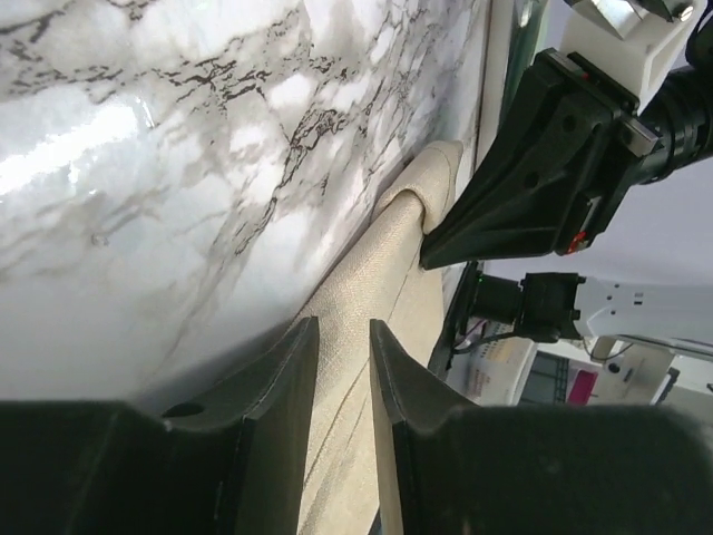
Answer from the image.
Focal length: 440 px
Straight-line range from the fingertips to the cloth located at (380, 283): 5 cm.
